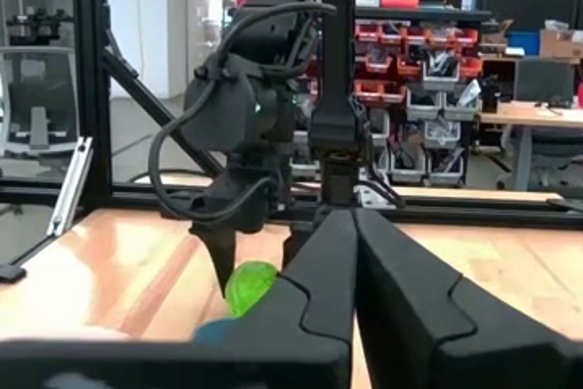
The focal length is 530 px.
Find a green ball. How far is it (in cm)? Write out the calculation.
Position in the image: (254, 275)
Edges: (228, 303), (268, 263)
Apparent span = √((268 - 228)² + (303 - 263)²) = 57 px
Real span ≈ 5.2 cm
Depth = focal length × real span / apparent span = 530 × 5.2 / 57 = 48.4 cm
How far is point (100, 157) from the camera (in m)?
0.77
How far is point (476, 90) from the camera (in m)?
2.33
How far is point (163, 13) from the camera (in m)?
4.83
